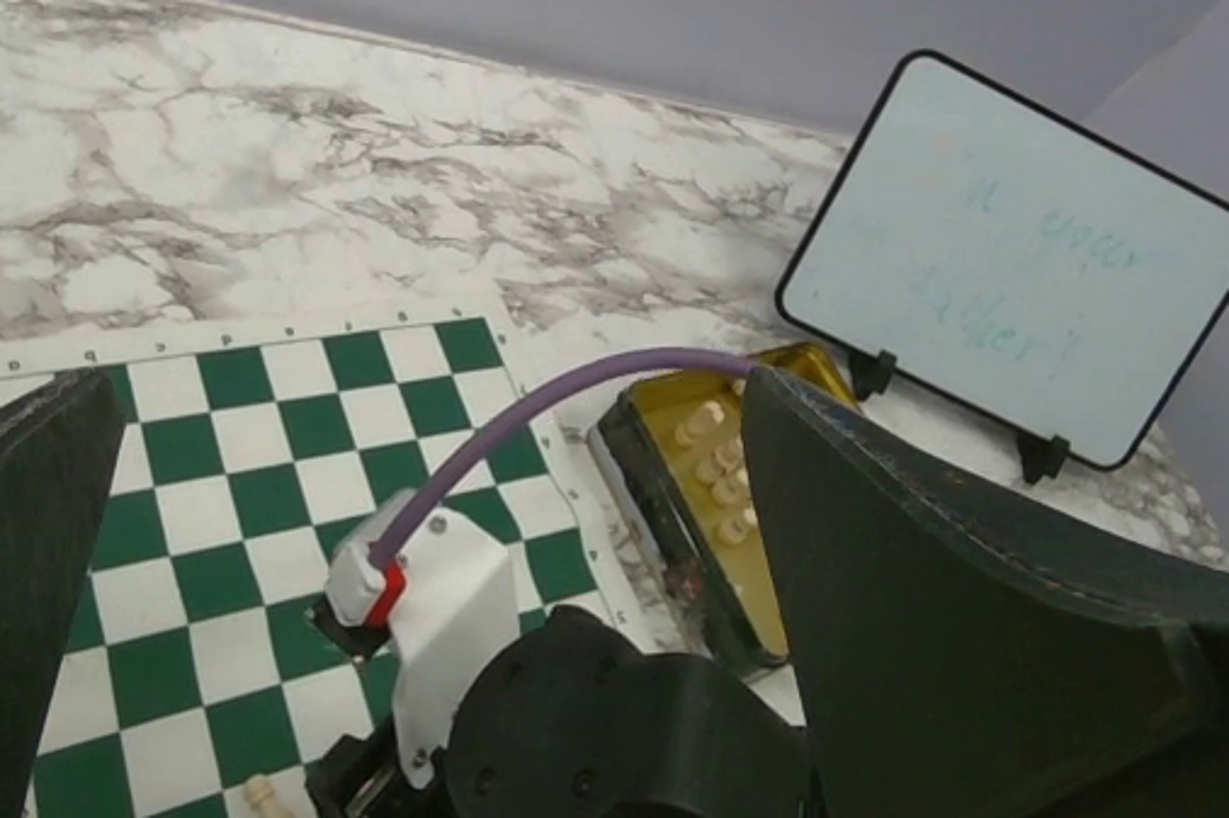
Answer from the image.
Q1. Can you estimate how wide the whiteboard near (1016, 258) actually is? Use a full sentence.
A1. Side to side, the width of the whiteboard near (1016, 258) is about 20.4 centimeters.

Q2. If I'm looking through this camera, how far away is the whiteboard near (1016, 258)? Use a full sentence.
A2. Seen from the camera, the whiteboard near (1016, 258) lies at a depth of 74.1 centimeters.

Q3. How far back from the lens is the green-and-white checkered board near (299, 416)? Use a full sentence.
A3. The picture puts the green-and-white checkered board near (299, 416) at a depth of 58.1 centimeters.

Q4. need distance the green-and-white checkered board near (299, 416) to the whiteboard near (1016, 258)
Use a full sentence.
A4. The straight-line distance between the green-and-white checkered board near (299, 416) and the whiteboard near (1016, 258) is 51.3 centimeters.

